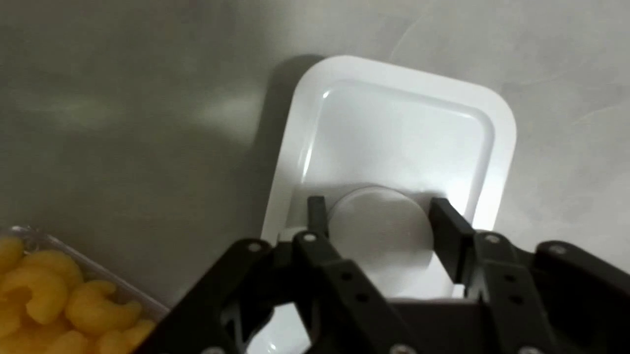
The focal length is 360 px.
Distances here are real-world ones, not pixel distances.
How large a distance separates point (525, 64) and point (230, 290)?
8.01 inches

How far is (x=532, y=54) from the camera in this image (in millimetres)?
206

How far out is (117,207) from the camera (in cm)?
19.8

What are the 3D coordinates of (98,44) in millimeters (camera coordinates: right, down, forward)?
(-112, -70, 186)

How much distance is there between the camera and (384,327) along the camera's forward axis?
7.5cm

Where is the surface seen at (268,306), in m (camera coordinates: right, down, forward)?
(-0.015, 0.042, 0.118)

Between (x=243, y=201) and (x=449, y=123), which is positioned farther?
(x=243, y=201)

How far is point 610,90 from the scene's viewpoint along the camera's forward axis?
0.697 feet

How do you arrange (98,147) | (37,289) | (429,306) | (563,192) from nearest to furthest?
(429,306) → (37,289) → (98,147) → (563,192)

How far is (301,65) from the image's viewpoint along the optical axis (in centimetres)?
19.6

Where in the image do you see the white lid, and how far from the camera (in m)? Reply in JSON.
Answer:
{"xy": [399, 127], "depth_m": 0.176}

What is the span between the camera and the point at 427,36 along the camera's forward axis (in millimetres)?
199

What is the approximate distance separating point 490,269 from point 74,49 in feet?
0.70

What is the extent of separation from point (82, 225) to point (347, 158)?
149 millimetres

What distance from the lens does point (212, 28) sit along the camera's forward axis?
190 mm

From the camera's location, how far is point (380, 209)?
171mm

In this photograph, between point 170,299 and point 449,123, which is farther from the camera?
point 170,299

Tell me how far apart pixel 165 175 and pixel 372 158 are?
113mm

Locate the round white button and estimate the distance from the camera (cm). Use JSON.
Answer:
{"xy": [381, 241], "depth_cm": 17.2}
